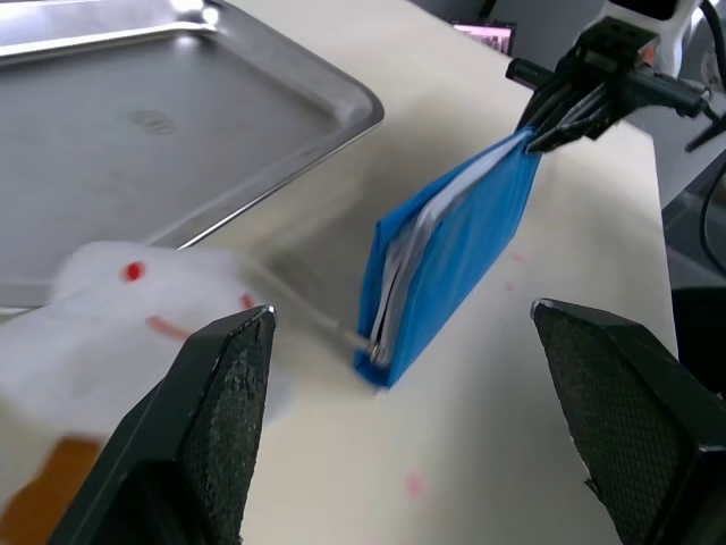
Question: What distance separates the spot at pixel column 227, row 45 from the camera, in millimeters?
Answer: 388 mm or so.

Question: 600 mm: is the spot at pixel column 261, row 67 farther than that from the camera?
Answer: nope

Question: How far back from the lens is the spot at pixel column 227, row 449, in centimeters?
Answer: It's 7.1 cm away.

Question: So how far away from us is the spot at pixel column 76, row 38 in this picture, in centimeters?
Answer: It's about 30.8 cm away.

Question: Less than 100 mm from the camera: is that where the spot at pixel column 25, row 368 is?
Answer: nope

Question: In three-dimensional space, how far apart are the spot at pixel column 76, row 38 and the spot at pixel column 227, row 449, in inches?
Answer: Best guess: 14.0 in.

